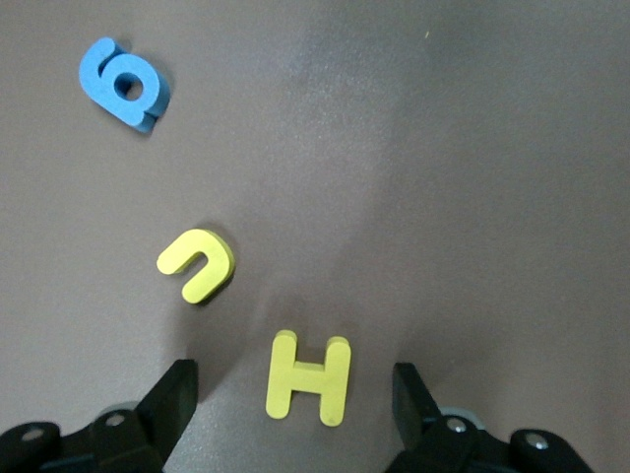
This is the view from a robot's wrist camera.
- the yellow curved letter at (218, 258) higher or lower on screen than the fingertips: higher
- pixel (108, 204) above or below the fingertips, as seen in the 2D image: above
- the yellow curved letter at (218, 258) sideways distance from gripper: left: 2.7 centimeters
